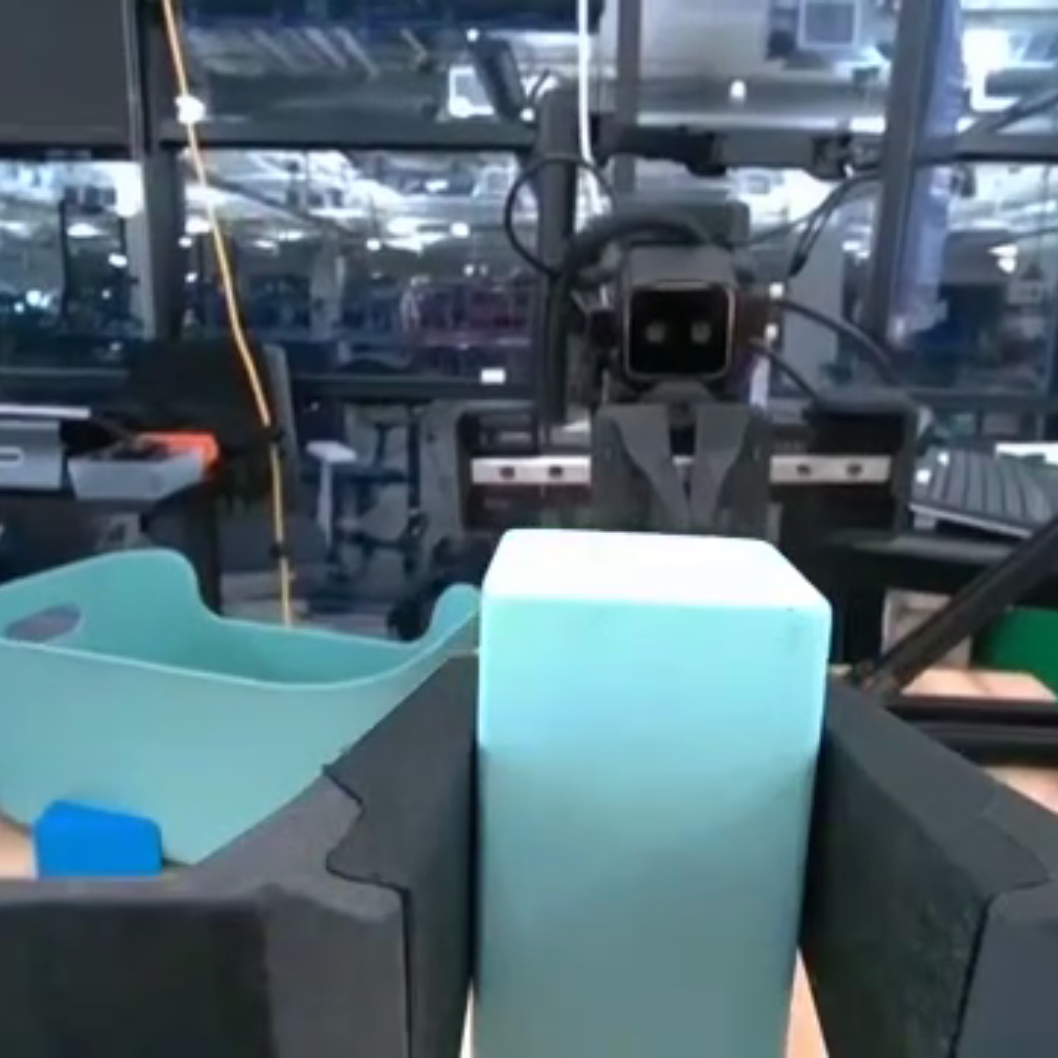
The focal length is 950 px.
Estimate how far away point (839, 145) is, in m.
1.078
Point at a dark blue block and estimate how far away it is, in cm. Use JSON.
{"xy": [98, 841], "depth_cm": 47.2}
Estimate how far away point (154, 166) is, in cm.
313.8
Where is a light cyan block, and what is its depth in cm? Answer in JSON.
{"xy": [650, 633], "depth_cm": 8.1}
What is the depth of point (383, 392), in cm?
343.0
